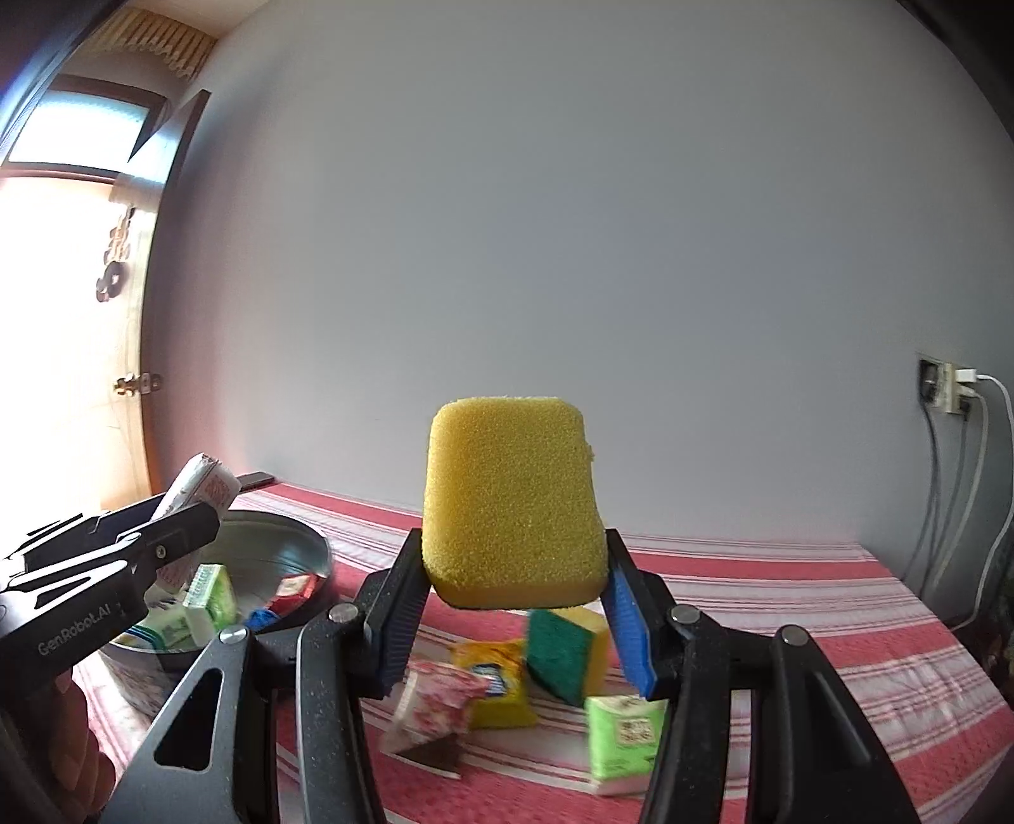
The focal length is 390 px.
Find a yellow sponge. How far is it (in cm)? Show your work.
Pixel: (512, 501)
Edges: (423, 503), (596, 503)
Apparent size = 596 - 423 = 173 px
Real size ≈ 4.9 cm
Distance = focal length * real size / apparent size = 390 * 4.9 / 173 = 11.0 cm
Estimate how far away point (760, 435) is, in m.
0.441
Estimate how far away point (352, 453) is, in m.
0.623
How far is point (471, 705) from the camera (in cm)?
18.9
